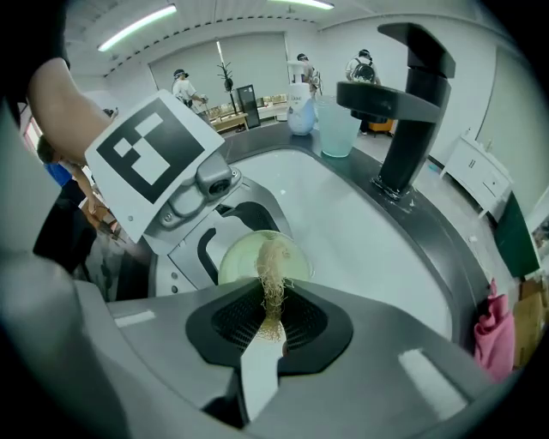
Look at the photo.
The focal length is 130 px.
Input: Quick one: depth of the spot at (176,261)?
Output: That's 9.1 cm.
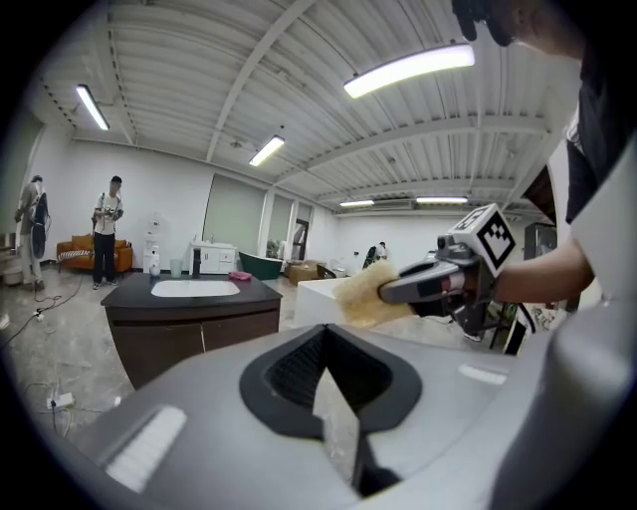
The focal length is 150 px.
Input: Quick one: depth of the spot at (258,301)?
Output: That's 68.3 cm.
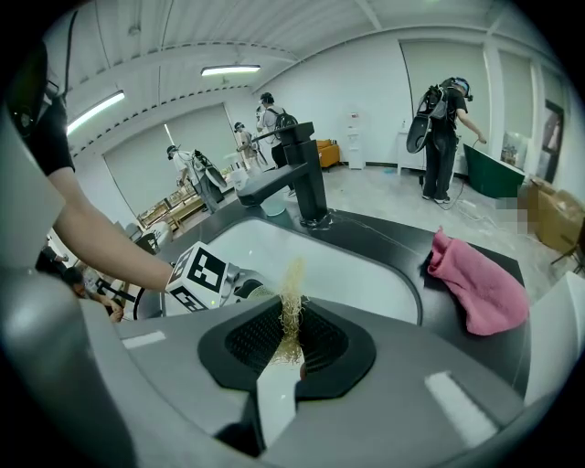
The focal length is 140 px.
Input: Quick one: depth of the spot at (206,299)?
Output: That's 14.9 cm.
